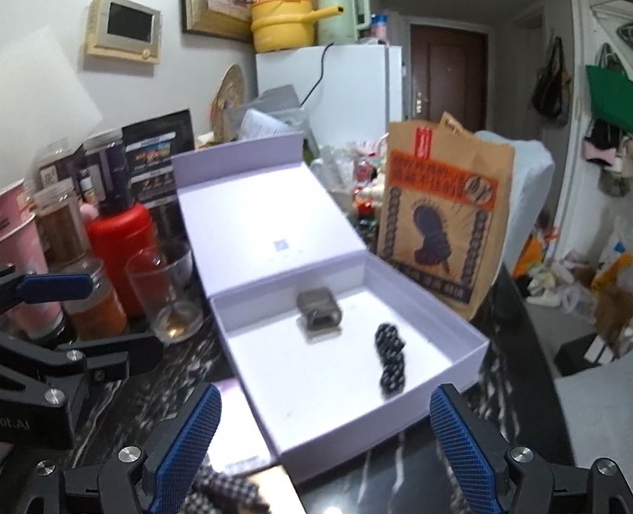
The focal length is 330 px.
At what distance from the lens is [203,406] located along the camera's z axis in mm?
97

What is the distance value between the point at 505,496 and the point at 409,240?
373 millimetres

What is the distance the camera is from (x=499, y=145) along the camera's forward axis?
0.957ft

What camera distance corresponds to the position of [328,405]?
0.956 ft

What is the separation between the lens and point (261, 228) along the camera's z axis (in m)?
0.446

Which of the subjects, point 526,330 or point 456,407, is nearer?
point 456,407

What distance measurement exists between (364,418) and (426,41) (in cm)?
406.9

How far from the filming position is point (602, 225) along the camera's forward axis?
1477mm

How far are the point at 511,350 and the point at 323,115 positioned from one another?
0.981 metres

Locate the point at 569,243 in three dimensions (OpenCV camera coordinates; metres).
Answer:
(1.602, -0.144, 1.629)

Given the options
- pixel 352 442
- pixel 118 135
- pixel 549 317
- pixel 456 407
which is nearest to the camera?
pixel 456 407

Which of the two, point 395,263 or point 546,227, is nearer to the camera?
point 395,263

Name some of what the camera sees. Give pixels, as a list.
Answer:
- gingham hair tie (237, 491)

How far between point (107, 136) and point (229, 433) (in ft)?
1.267

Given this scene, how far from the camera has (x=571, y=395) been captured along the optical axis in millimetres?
514

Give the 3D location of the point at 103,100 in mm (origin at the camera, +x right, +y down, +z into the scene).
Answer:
(-445, -344, 522)

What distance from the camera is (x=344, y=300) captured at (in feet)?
1.451

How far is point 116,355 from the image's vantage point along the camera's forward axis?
0.362ft
